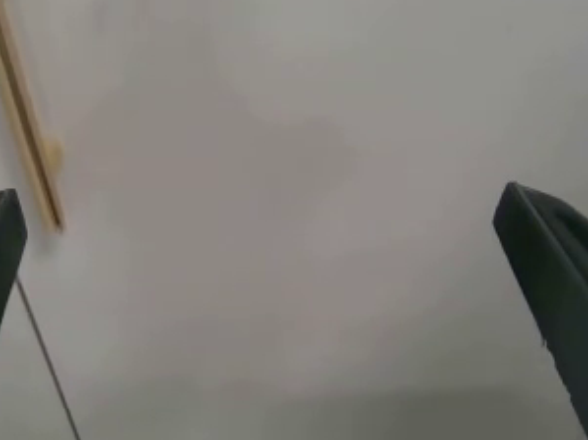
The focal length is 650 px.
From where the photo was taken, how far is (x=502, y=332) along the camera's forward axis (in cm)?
40.9

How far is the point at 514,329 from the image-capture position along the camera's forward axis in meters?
0.409

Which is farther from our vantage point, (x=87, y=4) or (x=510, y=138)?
(x=510, y=138)

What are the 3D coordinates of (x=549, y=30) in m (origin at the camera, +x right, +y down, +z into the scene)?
(0.102, -0.076, 0.270)

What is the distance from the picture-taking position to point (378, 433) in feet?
1.574

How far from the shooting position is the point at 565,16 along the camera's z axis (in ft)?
0.873

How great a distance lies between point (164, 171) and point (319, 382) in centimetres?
20.2

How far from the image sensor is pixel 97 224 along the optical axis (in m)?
0.306

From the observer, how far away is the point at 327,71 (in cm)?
26.7

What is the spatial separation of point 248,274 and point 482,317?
14.9 cm

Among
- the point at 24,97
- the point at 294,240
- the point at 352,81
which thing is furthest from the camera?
the point at 294,240

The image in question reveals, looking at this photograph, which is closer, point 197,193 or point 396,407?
point 197,193

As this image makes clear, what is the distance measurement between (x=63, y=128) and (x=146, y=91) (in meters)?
0.041

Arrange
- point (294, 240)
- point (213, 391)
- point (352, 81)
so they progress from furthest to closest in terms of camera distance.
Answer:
point (213, 391), point (294, 240), point (352, 81)

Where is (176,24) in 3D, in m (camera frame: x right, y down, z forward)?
(-0.046, -0.076, 0.243)

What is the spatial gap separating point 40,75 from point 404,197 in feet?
0.586

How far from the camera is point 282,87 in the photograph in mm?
269

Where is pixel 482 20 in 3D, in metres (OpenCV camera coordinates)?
(0.073, -0.079, 0.262)

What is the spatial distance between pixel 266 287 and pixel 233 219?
0.056 meters

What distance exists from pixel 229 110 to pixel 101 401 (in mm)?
241

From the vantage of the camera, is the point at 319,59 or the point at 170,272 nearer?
the point at 319,59

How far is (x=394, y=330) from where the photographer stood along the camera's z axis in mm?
394

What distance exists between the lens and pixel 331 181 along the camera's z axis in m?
0.308
